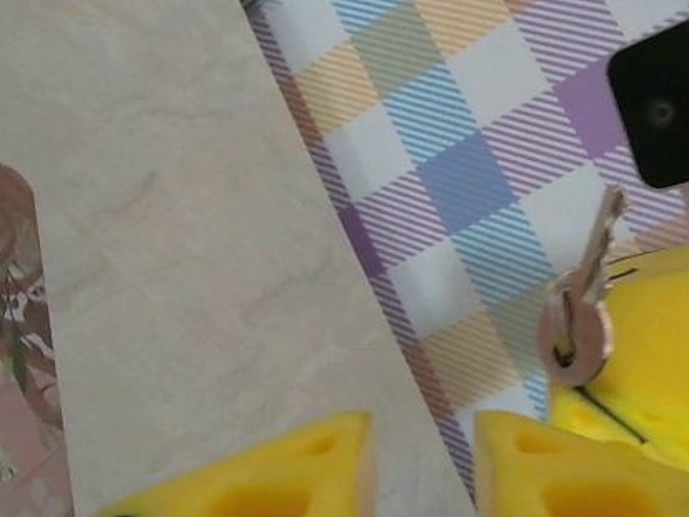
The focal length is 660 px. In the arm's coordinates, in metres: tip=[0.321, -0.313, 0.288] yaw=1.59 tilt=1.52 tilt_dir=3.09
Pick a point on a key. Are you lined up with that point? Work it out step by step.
Key: at (583, 296)
Going straight down, the gripper lands: below the picture
Error right in the picture ≈ 0.003 m
Error up in the picture ≈ 0.018 m
Picture right, in the arm's axes = (cos(yaw), sin(yaw)) = (cos(1.59), sin(1.59)) = (-0.019, 1.000)
Picture up, in the arm's axes = (-sin(yaw), cos(yaw)) = (-1.000, -0.019)
Move = error right * picture right + error up * picture up = 0.003 * (-0.019, 1.000) + 0.018 * (-1.000, -0.019) = (-0.018, 0.003) m
Target = tip + move = (0.321, -0.313) + (-0.018, 0.003) = (0.303, -0.310) m
Distance to move = sqrt((-0.018)^2 + 0.003^2) = 0.018 m
Lined up (within 0.02 m)? 0.018 < 0.02, so yes
